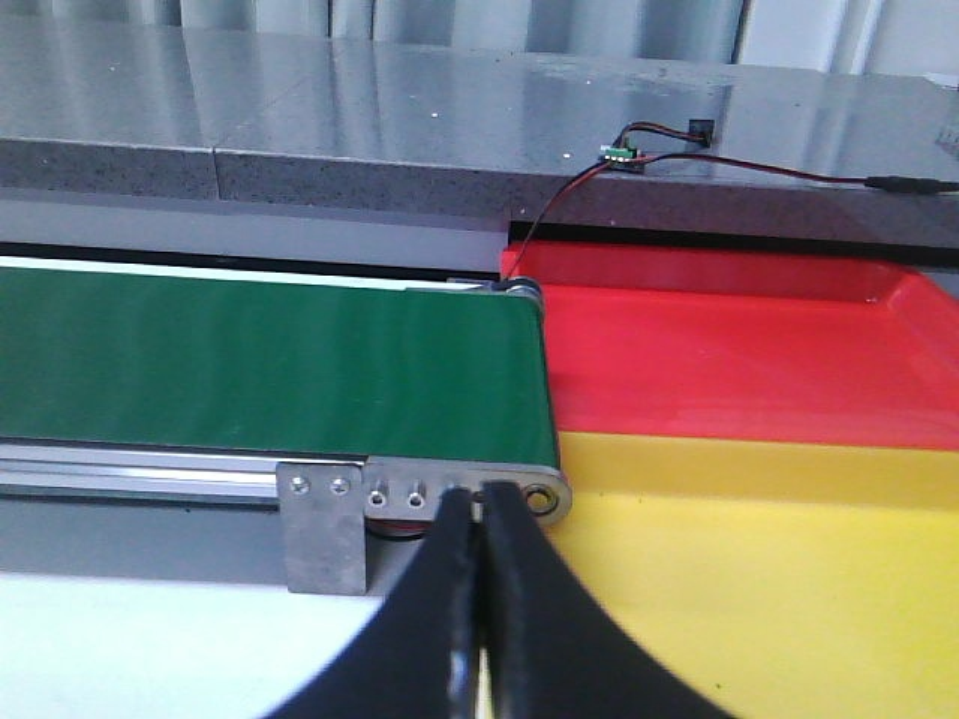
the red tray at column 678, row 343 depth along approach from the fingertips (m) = 0.39
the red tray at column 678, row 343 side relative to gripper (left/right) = right
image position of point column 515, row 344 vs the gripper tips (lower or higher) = higher
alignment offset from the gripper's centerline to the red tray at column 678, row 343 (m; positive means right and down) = [0.14, 0.11]
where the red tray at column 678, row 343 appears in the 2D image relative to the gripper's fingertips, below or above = above
